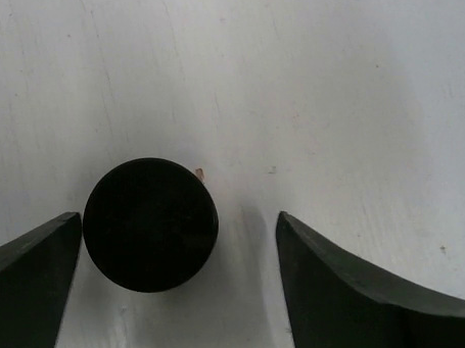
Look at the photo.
**Question:** how much distance between gripper fingers and the small black jar at pixel column 151, row 225
**Answer:** 20 mm

